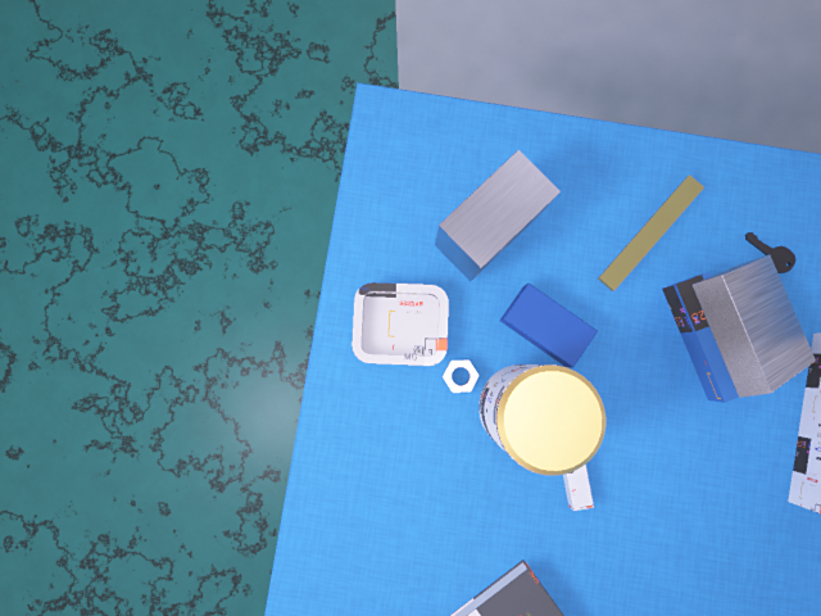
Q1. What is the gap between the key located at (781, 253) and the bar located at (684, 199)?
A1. approximately 2 in

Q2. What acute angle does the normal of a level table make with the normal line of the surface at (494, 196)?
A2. approximately 0°

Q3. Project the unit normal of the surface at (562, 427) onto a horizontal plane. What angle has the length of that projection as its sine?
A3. approximately 0°

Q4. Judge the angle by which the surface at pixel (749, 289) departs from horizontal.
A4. approximately 32°

